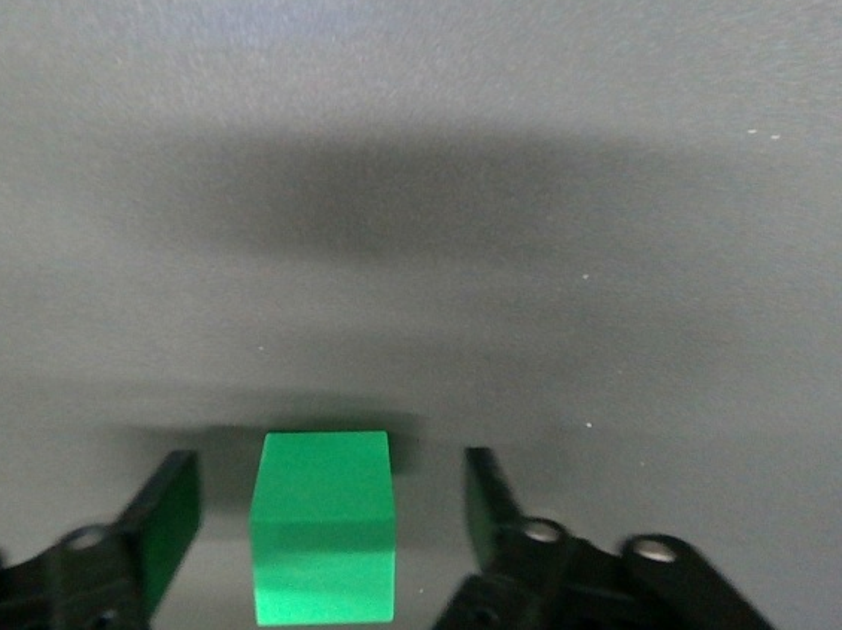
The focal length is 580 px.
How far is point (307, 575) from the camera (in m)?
0.134
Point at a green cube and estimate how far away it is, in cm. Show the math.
Position in the image: (324, 502)
Endpoints: (251, 528), (394, 528)
Size in the image = 394 - 251 = 143 px
Physical size ≈ 3.2 cm
Depth = focal length × physical size / size in the image = 580 × 3.2 / 143 = 13.0 cm
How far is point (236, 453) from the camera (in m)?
0.164
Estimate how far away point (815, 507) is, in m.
0.177
